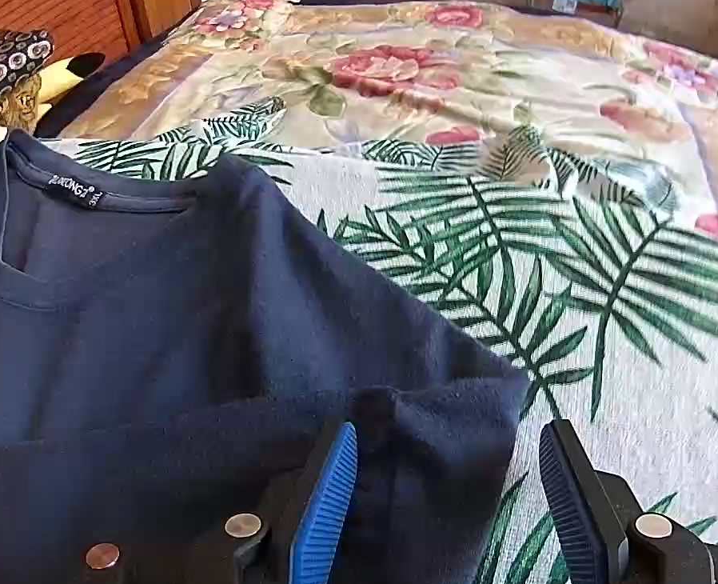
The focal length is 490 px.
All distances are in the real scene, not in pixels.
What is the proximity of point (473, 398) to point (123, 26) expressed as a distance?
4.432 ft

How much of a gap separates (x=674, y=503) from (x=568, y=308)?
0.245ft

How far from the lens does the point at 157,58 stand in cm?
98.1

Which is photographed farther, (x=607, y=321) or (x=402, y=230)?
(x=402, y=230)

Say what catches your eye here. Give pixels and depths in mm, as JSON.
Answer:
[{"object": "bedspread", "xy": [612, 259], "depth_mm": 168}]

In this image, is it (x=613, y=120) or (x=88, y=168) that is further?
(x=613, y=120)

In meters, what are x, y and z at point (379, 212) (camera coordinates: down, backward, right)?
(-0.032, -0.197, 0.008)

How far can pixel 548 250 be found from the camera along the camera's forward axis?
0.174 meters

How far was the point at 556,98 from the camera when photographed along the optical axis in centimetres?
76.8

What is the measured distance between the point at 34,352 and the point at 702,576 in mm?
212

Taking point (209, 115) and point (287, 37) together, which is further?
point (287, 37)

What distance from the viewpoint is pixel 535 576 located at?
103mm

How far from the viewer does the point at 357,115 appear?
0.746 meters

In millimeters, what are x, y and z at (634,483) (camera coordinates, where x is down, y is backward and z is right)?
(54, -114, 75)

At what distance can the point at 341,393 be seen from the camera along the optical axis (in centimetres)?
13.4

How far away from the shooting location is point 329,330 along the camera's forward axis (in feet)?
0.499

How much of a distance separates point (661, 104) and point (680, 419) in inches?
34.34

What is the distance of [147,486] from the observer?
124 mm
